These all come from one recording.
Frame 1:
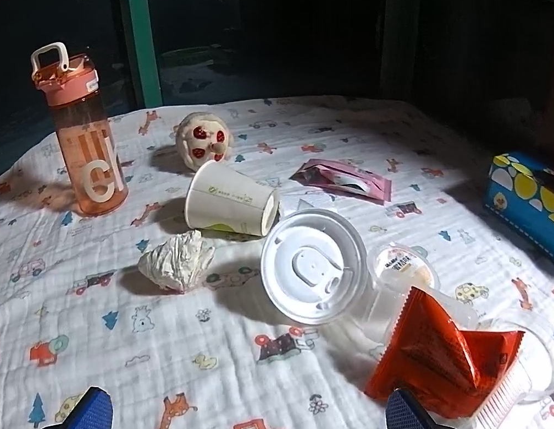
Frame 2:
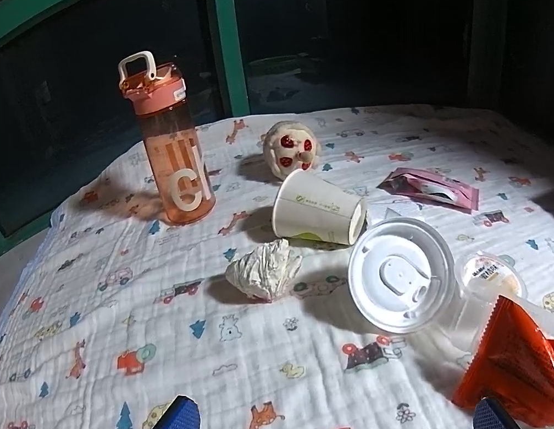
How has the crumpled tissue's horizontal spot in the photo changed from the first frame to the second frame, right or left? right
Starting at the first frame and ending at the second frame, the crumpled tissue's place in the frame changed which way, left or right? right
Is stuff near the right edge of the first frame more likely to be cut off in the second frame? yes
